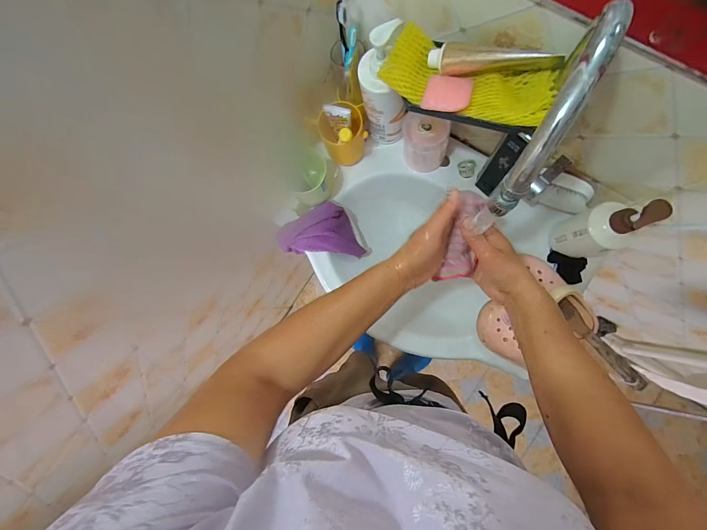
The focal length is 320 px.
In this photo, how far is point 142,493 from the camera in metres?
0.176

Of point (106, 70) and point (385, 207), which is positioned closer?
point (106, 70)

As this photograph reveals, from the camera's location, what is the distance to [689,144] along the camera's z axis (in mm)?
390

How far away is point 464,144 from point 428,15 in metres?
0.263

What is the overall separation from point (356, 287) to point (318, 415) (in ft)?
0.509

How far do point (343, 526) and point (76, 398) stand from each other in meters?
0.523

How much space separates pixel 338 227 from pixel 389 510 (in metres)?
0.513

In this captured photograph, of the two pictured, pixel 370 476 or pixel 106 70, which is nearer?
pixel 370 476

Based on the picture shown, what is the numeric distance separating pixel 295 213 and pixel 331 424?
0.445 m

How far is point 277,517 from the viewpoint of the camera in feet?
0.582

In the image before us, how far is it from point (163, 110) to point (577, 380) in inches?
23.70

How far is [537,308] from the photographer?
368 millimetres

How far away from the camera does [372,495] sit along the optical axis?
21.1 centimetres

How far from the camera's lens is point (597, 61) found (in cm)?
23.2

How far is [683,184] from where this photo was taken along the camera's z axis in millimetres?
445

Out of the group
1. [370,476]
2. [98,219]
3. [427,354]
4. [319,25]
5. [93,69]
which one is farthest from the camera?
[427,354]

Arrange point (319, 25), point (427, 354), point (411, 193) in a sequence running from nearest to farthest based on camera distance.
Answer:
point (319, 25) → point (427, 354) → point (411, 193)

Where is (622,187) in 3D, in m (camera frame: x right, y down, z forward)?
(0.428, -0.124, 0.509)

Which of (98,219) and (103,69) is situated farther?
(98,219)

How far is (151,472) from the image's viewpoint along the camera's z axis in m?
0.192

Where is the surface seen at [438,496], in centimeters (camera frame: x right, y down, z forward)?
(5.7, 15.5, 21.4)

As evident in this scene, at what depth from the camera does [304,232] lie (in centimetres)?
63.5

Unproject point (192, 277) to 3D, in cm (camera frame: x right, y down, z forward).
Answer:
(-29.0, 2.2, 57.8)
